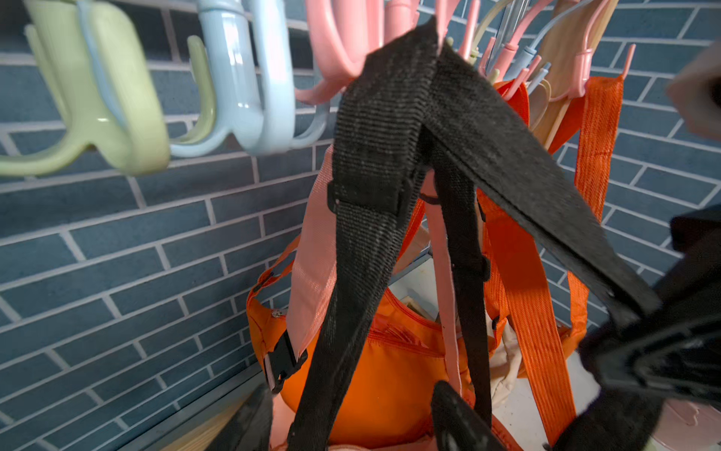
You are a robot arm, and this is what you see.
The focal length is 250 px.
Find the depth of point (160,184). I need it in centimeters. Approximately 27.0 centimeters.
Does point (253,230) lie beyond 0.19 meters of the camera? Yes.
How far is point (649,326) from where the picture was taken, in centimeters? Approximately 10.4 centimeters.
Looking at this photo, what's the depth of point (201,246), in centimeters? Approximately 33.2 centimeters.
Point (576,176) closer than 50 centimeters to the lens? Yes.
